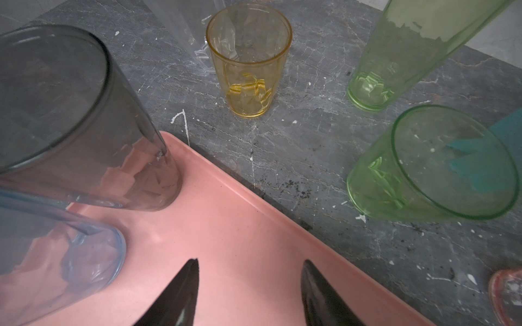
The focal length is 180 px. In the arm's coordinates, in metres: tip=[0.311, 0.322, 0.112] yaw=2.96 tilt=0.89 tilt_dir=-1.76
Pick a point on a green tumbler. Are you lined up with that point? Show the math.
Green tumbler: pixel (421, 28)
Going straight down, the gripper lands at: (246, 259)
Gap right in the image ≈ 0.150 m
Gap up in the image ≈ 0.169 m
Image right, in the arm's axes = (cos(yaw), sin(yaw)) = (cos(2.96), sin(2.96)) = (-0.984, 0.181)
Image up, in the arm's axes = (-sin(yaw), cos(yaw)) = (-0.181, -0.984)
Move = gap right * image right + gap up * image up = 0.150 * (-0.984, 0.181) + 0.169 * (-0.181, -0.984) = (-0.178, -0.139) m
New position = tip + move = (0.311, 0.322) + (-0.178, -0.139) = (0.133, 0.183) m
Distance to move = sqrt((-0.178)^2 + (-0.139)^2) = 0.226 m
Lined up (within 0.02 m)? 0.226 >= 0.02, so no
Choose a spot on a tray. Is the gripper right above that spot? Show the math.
Tray: pixel (218, 225)
Going straight down, the gripper lands at: (246, 259)
Gap right in the image ≈ -0.030 m
Gap up in the image ≈ 0.030 m
Image right, in the arm's axes = (cos(yaw), sin(yaw)) = (cos(2.96), sin(2.96)) = (-0.984, 0.181)
Image up, in the arm's axes = (-sin(yaw), cos(yaw)) = (-0.181, -0.984)
Move = gap right * image right + gap up * image up = -0.030 * (-0.984, 0.181) + 0.030 * (-0.181, -0.984) = (0.024, -0.035) m
New position = tip + move = (0.311, 0.322) + (0.024, -0.035) = (0.335, 0.287) m
Distance to move = sqrt(0.024^2 + (-0.035)^2) = 0.042 m
Lined up (within 0.02 m)? 0.042 >= 0.02, so no
